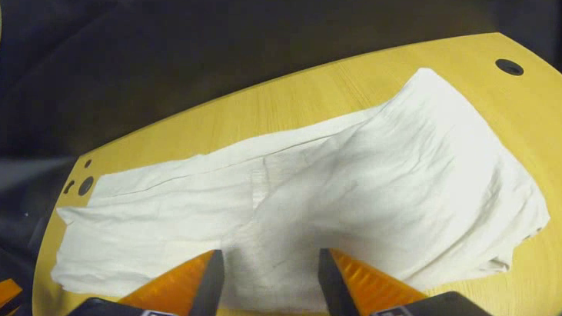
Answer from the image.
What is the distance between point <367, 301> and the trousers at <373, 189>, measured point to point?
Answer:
Just about 117mm.
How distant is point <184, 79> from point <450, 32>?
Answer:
Roughly 514mm in a straight line.
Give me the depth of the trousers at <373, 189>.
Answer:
Maybe 187mm.
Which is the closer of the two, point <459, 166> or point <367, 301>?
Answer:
Point <367, 301> is nearer the lens.
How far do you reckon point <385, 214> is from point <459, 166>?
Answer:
It's about 81mm.
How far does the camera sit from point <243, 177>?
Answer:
Approximately 282mm.
